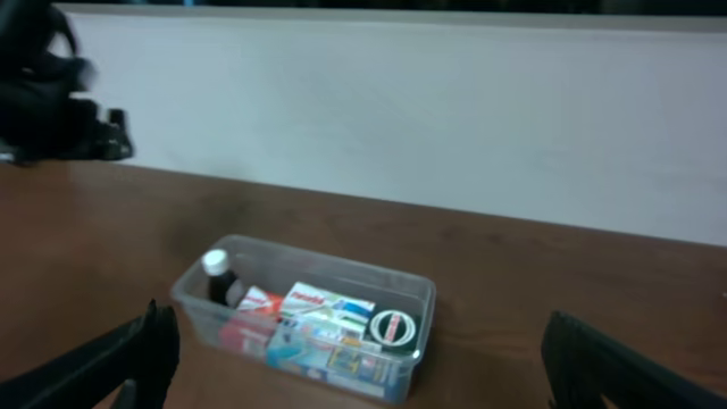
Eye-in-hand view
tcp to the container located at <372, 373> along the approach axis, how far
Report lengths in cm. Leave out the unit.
22.5

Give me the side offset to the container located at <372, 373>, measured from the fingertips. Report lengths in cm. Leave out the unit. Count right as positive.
1.2

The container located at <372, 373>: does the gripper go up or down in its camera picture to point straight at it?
down

